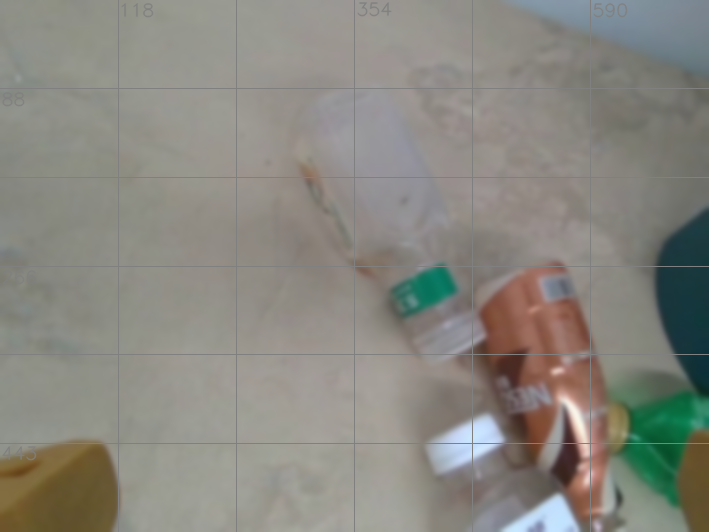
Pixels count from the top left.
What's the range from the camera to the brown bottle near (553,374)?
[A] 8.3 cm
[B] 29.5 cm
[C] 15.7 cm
[B] 29.5 cm

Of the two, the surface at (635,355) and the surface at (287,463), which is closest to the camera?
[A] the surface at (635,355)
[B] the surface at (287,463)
[B] the surface at (287,463)

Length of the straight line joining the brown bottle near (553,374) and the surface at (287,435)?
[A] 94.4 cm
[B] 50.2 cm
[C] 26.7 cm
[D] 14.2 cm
[D] 14.2 cm

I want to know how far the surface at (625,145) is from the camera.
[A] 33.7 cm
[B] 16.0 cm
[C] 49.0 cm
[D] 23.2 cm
[C] 49.0 cm

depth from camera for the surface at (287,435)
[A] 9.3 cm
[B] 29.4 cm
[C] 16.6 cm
[B] 29.4 cm

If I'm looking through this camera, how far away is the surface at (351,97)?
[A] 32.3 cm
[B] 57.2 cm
[A] 32.3 cm

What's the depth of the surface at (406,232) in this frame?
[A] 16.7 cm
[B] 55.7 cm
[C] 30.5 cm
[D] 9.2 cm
[C] 30.5 cm

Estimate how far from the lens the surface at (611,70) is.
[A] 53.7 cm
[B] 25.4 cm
[A] 53.7 cm

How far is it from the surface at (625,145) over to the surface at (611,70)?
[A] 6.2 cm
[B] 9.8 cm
[B] 9.8 cm

